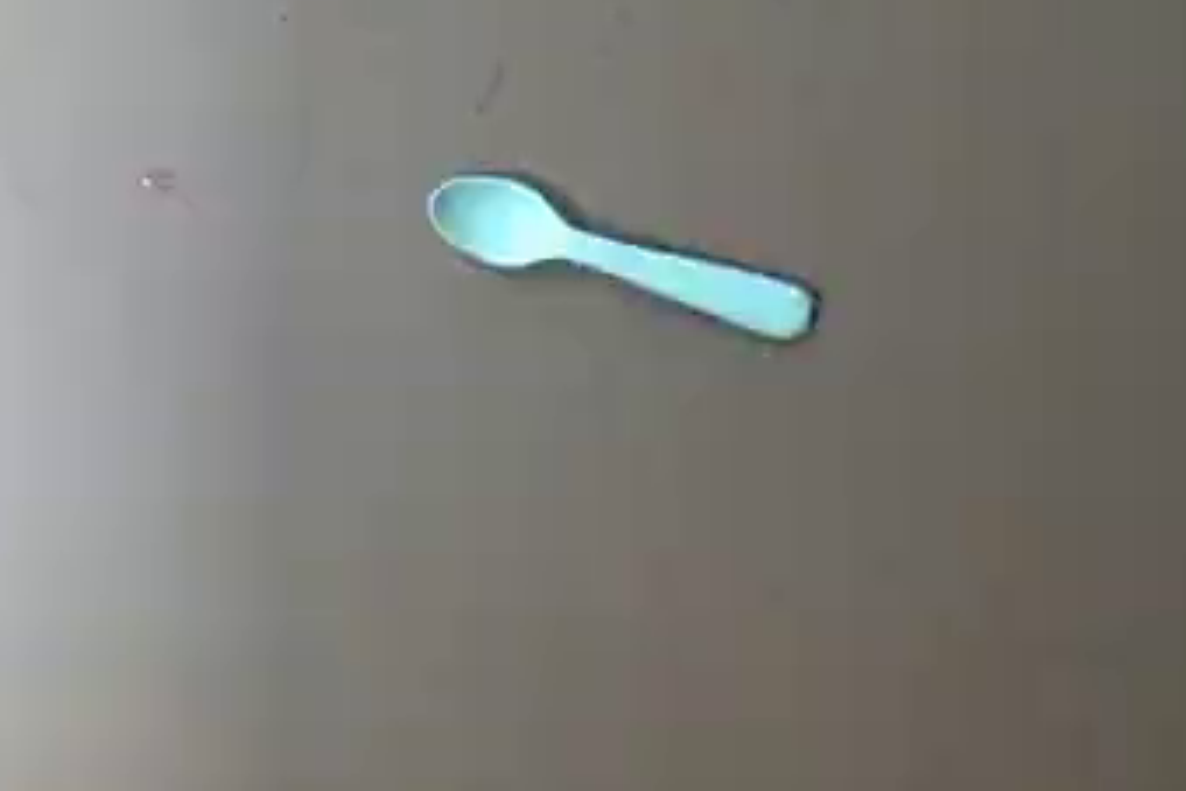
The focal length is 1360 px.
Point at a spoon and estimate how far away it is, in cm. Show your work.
Position in the image: (491, 218)
Edges: (427, 203), (814, 302)
Span in pixels = sqrt((814 - 427)^2 + (302 - 203)^2) = 399 px
True span ≈ 16.0 cm
Depth = focal length * true span / span in pixels = 1360 * 16.0 / 399 = 54.5 cm
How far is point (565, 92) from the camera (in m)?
0.532
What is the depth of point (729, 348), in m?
0.550
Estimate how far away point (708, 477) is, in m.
0.560
